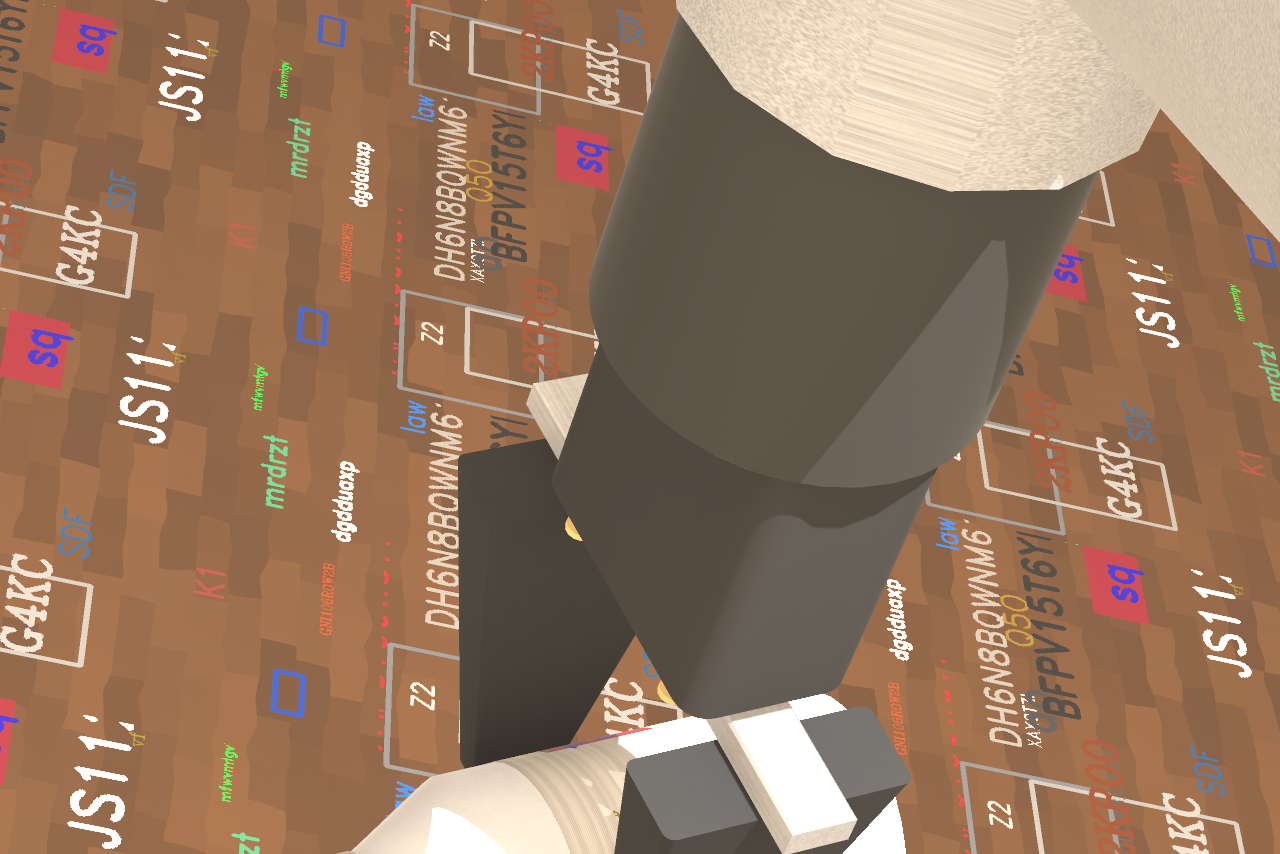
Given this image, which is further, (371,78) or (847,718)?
(371,78)

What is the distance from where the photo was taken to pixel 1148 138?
10.461 ft

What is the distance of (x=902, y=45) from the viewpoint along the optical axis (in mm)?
511

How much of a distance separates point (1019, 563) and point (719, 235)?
7.099 ft

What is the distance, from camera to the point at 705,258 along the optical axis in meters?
0.55

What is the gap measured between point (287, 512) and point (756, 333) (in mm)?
1974

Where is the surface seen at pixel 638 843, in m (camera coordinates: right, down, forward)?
(0.000, 0.064, 0.623)

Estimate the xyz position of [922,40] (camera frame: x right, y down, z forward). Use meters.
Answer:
(0.035, -0.049, 0.510)

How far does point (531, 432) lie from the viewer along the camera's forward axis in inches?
104.47

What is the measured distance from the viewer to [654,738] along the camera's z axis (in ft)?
2.27

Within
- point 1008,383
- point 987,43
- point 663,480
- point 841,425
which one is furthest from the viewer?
point 1008,383

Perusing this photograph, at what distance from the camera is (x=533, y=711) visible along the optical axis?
27.21 inches

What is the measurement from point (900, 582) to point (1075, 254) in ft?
1.54

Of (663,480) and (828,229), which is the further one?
(663,480)

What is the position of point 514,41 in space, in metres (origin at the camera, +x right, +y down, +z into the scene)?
(-0.093, -0.287, 3.026)

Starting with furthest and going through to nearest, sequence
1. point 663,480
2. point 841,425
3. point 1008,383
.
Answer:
1. point 1008,383
2. point 663,480
3. point 841,425

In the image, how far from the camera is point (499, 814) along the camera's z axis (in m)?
0.67

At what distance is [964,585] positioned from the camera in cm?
266.1

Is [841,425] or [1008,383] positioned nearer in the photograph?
[841,425]

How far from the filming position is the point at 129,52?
2864mm

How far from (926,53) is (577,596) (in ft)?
0.59

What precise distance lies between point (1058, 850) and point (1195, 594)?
1.026ft

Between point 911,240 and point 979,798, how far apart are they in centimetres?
197.9
